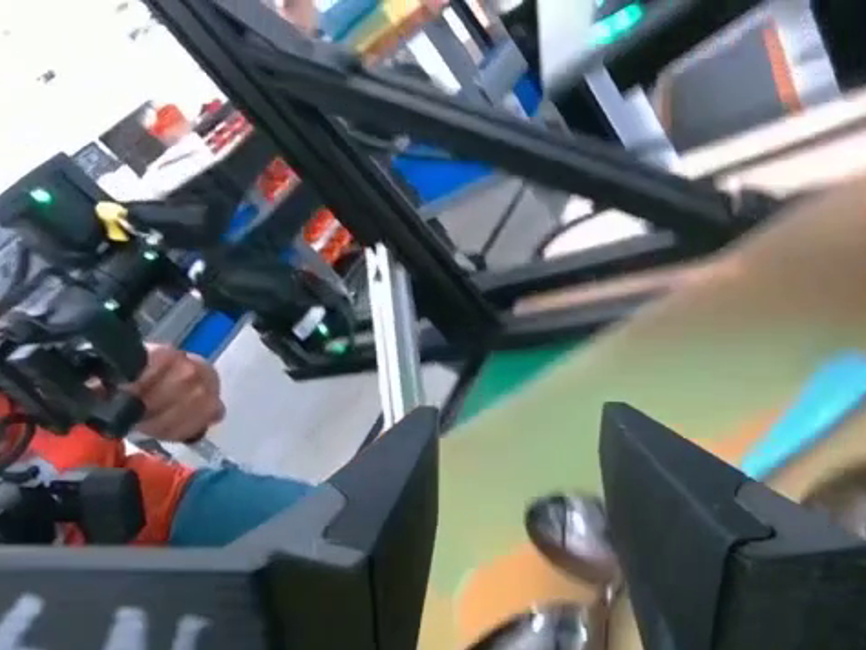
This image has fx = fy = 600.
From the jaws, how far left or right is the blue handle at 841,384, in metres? right: 0.132
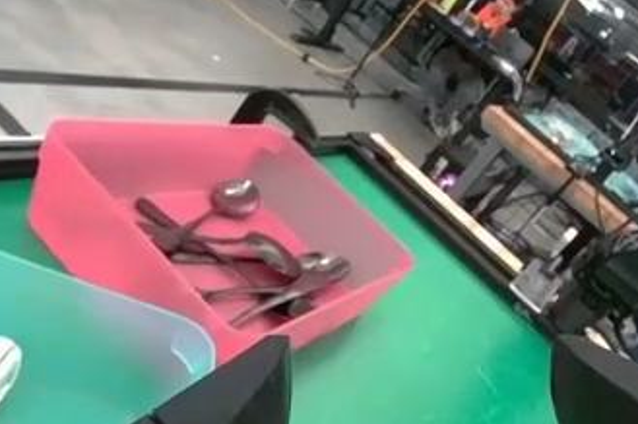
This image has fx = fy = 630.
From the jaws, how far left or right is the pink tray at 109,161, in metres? left: 0.183
